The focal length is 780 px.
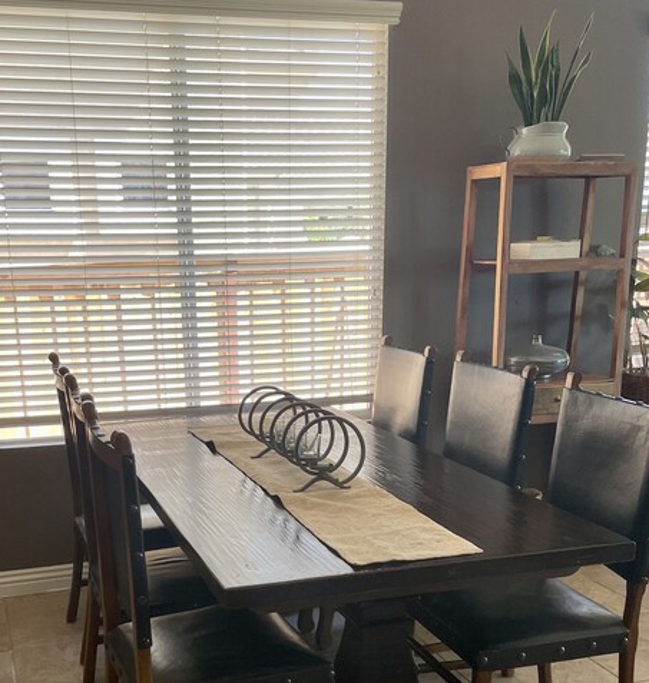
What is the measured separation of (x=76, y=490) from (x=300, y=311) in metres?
1.23

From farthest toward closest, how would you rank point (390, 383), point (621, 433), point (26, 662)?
point (390, 383) > point (26, 662) > point (621, 433)

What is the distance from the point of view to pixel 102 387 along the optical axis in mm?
3083

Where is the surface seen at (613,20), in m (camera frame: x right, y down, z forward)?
(1.25, -1.39, 3.58)

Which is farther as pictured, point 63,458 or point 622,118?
point 622,118

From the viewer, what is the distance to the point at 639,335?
3761 mm

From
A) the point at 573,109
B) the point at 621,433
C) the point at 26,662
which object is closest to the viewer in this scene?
the point at 621,433

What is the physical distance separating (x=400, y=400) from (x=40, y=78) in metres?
1.75

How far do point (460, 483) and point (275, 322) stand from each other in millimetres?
1386

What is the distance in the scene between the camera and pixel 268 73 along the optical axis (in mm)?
3137

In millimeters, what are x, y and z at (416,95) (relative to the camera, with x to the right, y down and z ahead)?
(372, -1008, 3315)

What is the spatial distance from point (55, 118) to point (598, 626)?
8.02 ft

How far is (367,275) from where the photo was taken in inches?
134

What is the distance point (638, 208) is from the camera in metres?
3.82

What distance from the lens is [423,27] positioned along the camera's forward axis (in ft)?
10.8

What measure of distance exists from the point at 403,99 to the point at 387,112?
86 mm

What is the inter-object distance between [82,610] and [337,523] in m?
1.61

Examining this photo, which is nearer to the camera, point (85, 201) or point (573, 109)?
point (85, 201)

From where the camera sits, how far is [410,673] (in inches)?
75.4

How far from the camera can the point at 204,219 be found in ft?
10.3

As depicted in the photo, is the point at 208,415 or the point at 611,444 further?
the point at 208,415

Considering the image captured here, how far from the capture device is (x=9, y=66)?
2804 mm

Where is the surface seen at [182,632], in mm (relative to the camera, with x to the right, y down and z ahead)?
(-331, 680, 1781)
